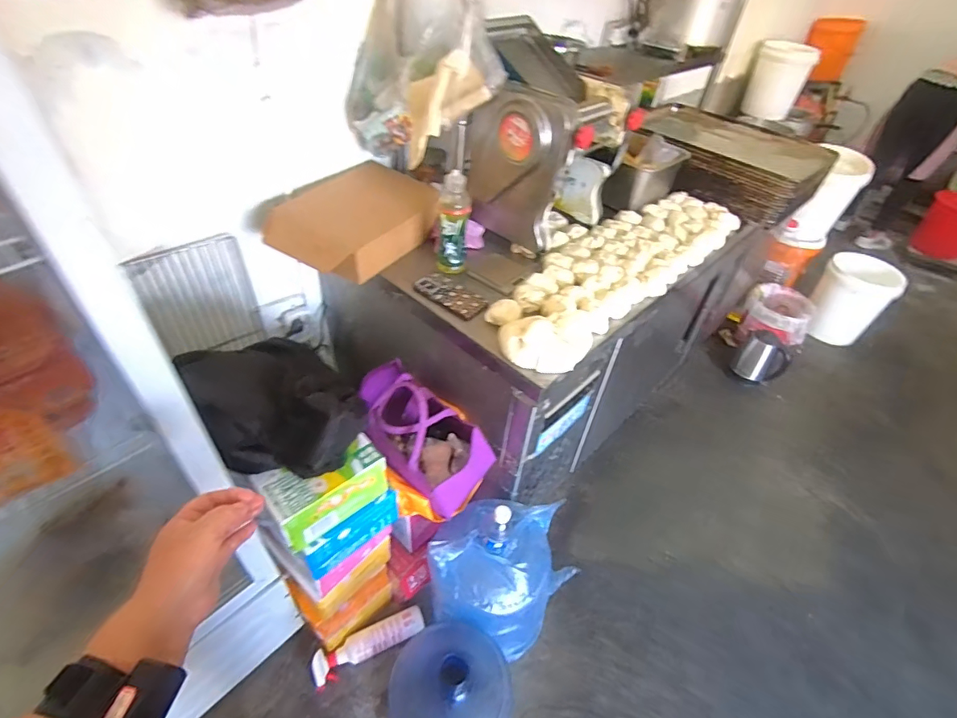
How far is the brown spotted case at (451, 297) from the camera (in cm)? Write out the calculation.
Opposite edges: (421, 277), (482, 313)
Actual span: about 15.6 cm
Span in pixels = sqrt((482 - 421)^2 + (313 - 277)^2) = 71 px
Focal length: about 470 px
Distance from the camera = focal length * actual span / span in pixels = 470 * 15.6 / 71 = 103.3 cm
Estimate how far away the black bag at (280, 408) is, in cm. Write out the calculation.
Opposite edges: (196, 408), (365, 408)
Actual span: about 29.9 cm
Span in pixels = 365 - 196 = 169 px
Distance from the camera = focal length * actual span / span in pixels = 470 * 29.9 / 169 = 83.2 cm
